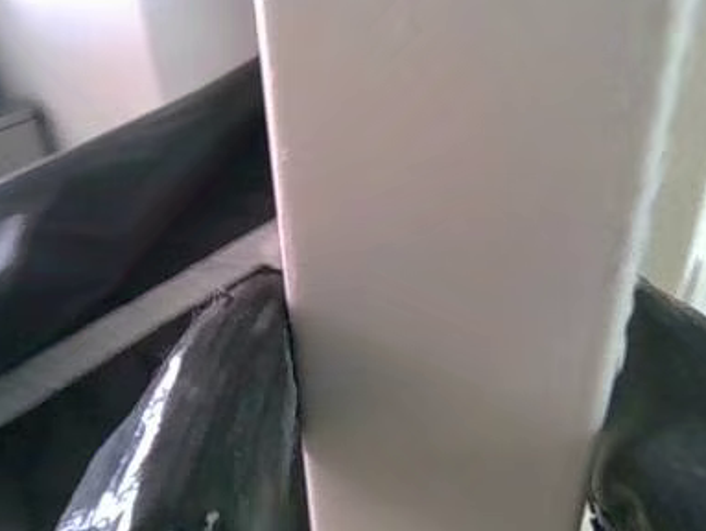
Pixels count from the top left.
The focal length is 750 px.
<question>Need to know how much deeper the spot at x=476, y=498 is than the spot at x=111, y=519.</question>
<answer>0.9 inches</answer>
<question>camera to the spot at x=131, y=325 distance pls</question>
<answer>11.3 inches</answer>
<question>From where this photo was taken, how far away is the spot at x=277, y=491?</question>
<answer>2.8 inches</answer>
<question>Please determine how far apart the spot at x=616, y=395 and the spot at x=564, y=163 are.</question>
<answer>0.9 inches</answer>
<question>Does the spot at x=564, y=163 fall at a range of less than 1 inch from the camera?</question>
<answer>no</answer>
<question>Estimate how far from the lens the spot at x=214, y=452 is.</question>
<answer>2.6 inches</answer>
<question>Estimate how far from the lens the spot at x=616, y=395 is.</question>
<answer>2.8 inches</answer>
